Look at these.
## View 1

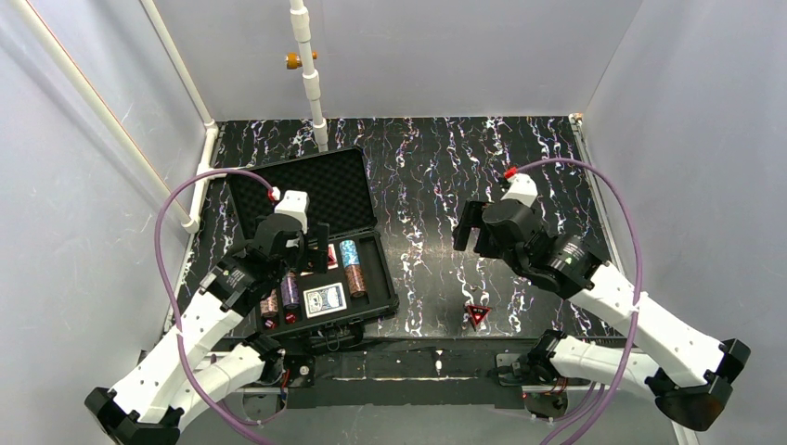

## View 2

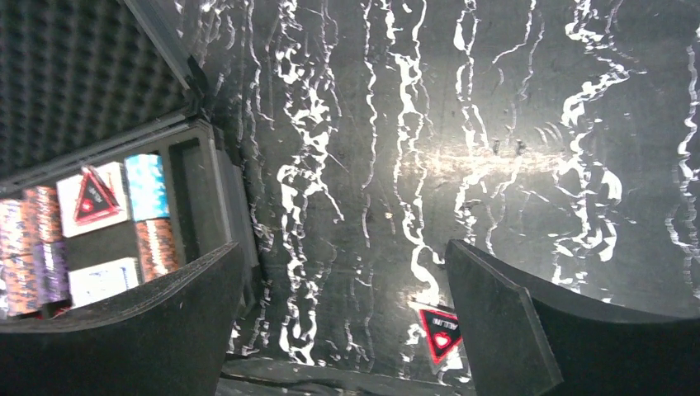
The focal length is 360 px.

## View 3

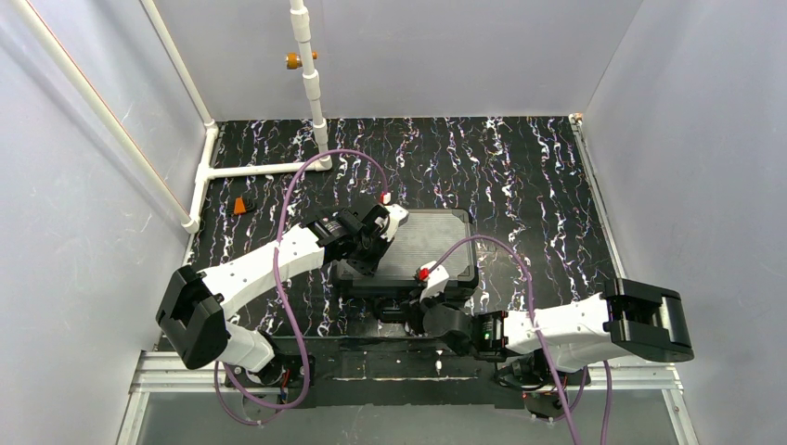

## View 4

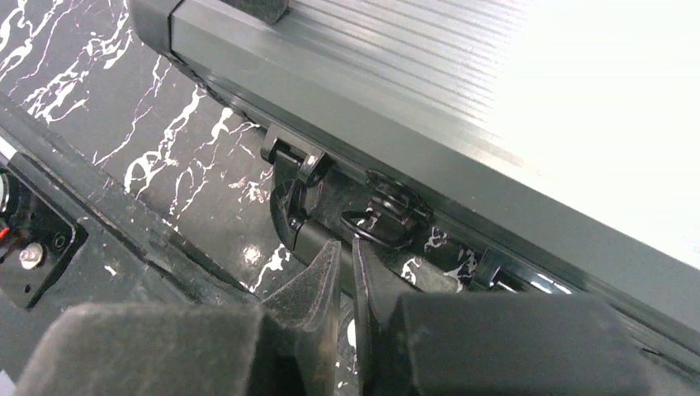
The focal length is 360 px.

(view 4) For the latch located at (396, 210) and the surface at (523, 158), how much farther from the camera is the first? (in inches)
1.9 inches

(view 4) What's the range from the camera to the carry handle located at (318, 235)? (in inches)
7.7 inches

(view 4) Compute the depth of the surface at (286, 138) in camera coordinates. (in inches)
7.2 inches

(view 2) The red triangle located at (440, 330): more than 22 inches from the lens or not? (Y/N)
N

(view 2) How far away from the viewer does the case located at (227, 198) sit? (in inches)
14.3 inches

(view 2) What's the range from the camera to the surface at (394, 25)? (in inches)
14.6 inches

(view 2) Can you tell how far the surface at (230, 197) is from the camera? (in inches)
14.5 inches

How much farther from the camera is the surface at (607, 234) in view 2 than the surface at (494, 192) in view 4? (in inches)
8.0 inches

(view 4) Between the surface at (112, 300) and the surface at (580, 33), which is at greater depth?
the surface at (112, 300)

